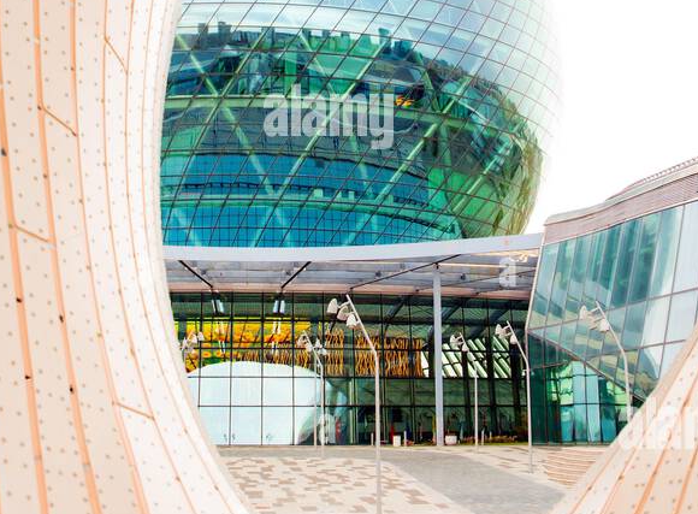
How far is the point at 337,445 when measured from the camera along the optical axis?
29277 mm

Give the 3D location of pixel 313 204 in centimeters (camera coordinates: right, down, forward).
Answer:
(-114, -172, 2892)

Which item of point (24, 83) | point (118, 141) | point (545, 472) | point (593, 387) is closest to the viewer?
point (24, 83)

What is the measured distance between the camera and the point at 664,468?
405 centimetres

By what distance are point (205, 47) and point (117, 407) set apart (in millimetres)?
25834

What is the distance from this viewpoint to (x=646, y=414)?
14.6 feet

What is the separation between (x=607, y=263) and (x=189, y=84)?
14532mm

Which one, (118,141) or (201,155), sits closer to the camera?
(118,141)

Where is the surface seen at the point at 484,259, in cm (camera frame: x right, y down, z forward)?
(373, 2, 2550)

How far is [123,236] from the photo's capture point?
13.5ft

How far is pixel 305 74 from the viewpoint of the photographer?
28604 millimetres

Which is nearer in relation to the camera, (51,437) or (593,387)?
(51,437)

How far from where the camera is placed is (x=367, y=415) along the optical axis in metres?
30.5

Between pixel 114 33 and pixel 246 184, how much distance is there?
973 inches

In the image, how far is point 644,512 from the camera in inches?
157

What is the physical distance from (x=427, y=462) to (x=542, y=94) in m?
17.2

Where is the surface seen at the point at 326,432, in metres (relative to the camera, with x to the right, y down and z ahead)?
(-0.73, 5.54, 29.84)

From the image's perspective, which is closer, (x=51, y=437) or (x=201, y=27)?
(x=51, y=437)

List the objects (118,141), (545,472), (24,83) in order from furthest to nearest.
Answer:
(545,472) → (118,141) → (24,83)

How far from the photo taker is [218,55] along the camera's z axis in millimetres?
28304

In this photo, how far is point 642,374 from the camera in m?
18.6

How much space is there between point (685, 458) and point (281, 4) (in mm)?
26330

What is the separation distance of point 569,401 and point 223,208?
39.8 feet
